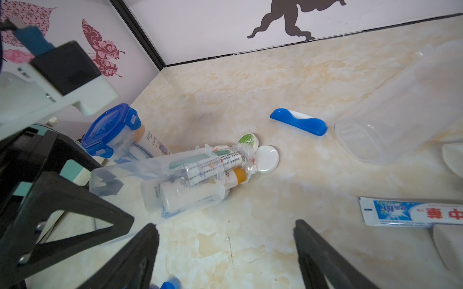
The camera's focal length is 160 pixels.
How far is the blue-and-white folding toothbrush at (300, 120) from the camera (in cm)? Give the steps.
Actual size ≈ 9.6 cm
Opposite edges: (274, 110), (326, 130)
Apparent size = √((326 − 274)² + (130 − 110)²) = 56 px
Distance = focal length × actual size / apparent size = 160 × 9.6 / 56 = 27.4 cm
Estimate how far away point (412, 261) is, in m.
0.15
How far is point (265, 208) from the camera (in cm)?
23.1
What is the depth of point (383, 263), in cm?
16.1
